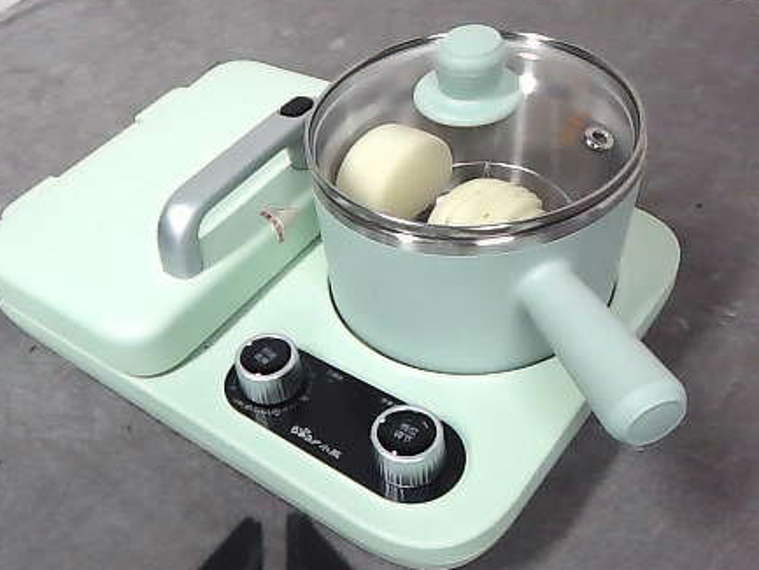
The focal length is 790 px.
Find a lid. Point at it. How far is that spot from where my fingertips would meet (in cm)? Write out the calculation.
Where the fingertips would meet: pixel (276, 543), depth ≈ 12.3 cm
Lid: pixel (530, 111), depth ≈ 39.6 cm
Ahead = object depth - fingertip depth = 39.6 - 12.3 = 27.3 cm
Right of the fingertips ≈ 12.9 cm
Down from the fingertips ≈ -15.1 cm
Straight-line distance = √(ahead² + right² + down²) = √(27.3² + 12.9² + (-15.1)²) = 33.8 cm
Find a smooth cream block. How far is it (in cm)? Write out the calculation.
Location: (475, 202)
Edge pixels: (437, 202), (540, 202)
Size in pixels = 540 - 437 = 103 px
Real size ≈ 4.9 cm
Distance = focal length × real size / size in pixels = 790 × 4.9 / 103 = 37.6 cm
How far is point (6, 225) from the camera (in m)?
0.49
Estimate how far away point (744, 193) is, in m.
0.52
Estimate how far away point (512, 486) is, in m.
0.35
